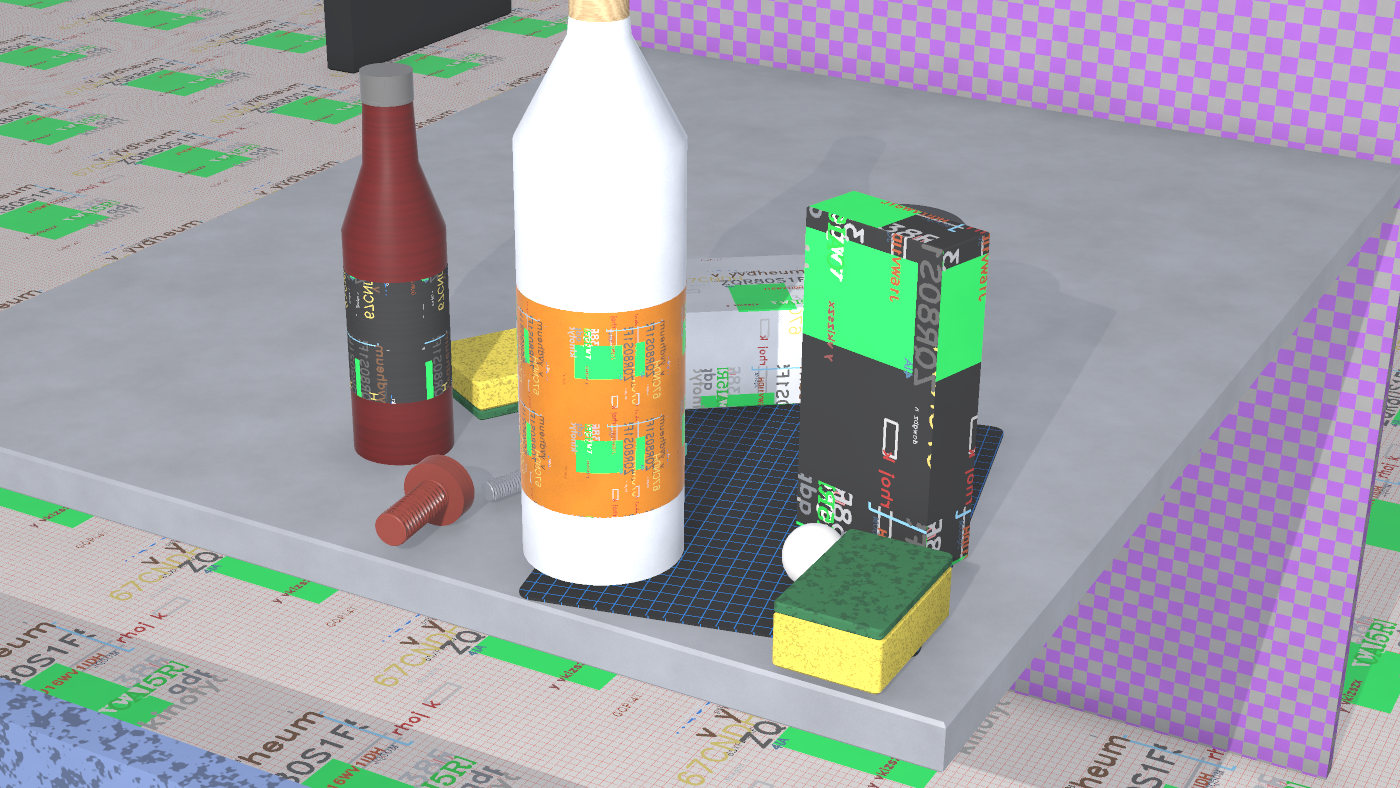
what is distance of the bolt seen at x=427, y=499 to the camera
(Unit: mm) Format: JSON
=> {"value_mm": 1188}
What depth does the camera see the sponge seen at x=862, y=610 at in mm? Format: JSON
=> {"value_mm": 1055}
With the box seen at x=890, y=371 as zero, what's the depth of the spot at x=720, y=421 in mm? Format: JSON
=> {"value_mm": 210}
From this vantage point, how far off is the bottle seen at x=601, y=309 in mm? Format: JSON
=> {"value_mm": 1087}
distance camera the spot at x=1278, y=716
(Unit: mm) Format: JSON
=> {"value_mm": 2071}
Tell me the distance between the camera and the spot at x=647, y=187. (Unit: mm) Format: JSON
=> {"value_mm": 1068}
